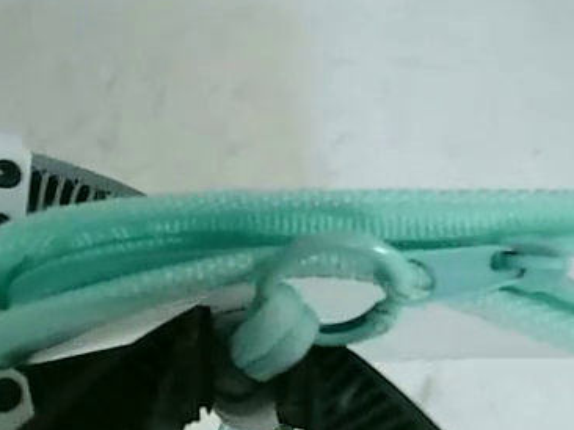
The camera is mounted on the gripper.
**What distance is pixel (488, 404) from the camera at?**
The depth is 0.339 metres.

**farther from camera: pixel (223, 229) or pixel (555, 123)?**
Pixel (555, 123).

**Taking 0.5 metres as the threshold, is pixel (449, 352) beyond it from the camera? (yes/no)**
no

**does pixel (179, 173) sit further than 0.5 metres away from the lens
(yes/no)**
no

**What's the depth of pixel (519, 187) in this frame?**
The depth is 0.356 metres.

